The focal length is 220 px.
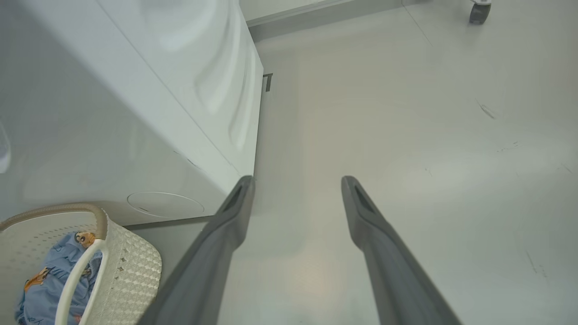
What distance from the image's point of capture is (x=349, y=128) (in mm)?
502

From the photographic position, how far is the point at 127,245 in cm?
33.6

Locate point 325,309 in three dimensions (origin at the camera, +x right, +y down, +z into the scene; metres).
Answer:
(0.057, 0.193, 0.318)

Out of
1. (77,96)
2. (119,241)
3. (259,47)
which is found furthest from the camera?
(259,47)

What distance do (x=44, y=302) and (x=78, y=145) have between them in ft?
1.087

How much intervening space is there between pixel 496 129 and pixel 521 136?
4.0 centimetres

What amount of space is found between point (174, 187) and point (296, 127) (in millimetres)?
329

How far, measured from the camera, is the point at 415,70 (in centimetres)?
54.8

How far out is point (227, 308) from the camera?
1.159ft

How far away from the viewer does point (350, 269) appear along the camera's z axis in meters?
0.339

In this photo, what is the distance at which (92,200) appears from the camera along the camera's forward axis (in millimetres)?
346

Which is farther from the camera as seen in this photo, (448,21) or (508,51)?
(448,21)

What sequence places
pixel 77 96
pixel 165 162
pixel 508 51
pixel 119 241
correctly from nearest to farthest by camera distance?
pixel 77 96 → pixel 165 162 → pixel 119 241 → pixel 508 51

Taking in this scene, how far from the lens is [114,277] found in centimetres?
29.9

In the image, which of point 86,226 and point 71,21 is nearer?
point 71,21

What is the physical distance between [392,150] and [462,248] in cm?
20.5

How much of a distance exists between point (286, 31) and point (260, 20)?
0.371 ft

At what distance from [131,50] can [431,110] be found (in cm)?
52.7

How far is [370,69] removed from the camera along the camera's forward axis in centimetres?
60.0

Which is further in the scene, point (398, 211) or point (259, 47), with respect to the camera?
point (259, 47)

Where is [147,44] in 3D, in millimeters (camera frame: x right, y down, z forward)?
(-138, -134, 216)

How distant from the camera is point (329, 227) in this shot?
1.264 feet

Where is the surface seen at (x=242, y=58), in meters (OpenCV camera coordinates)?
(-0.102, -0.277, 0.508)
